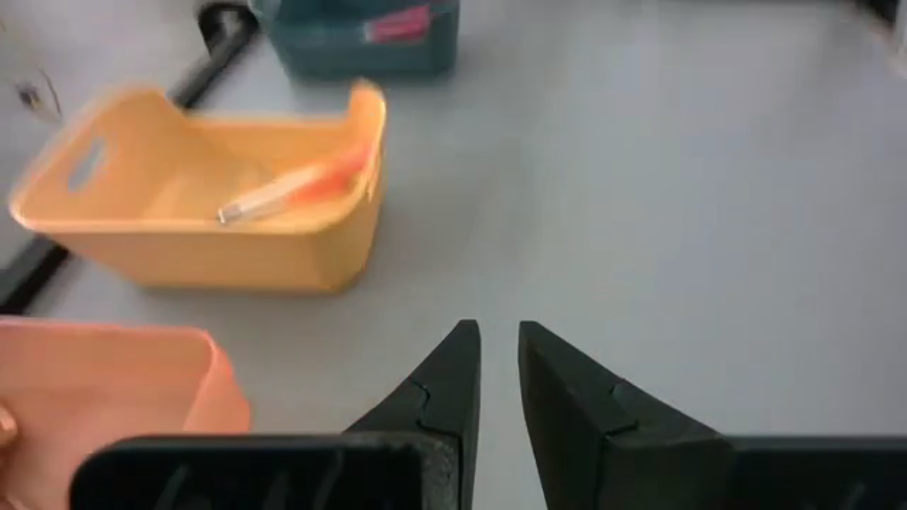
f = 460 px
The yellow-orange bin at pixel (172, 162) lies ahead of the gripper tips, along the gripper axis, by 27.3 centimeters.
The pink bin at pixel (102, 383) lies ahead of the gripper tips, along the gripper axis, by 12.4 centimeters.
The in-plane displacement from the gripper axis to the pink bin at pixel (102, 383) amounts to 21.5 centimeters to the left and 10.1 centimeters down.
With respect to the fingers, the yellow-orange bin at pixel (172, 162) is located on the left.
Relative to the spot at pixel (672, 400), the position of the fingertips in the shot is higher.
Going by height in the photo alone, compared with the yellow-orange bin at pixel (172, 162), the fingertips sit lower.
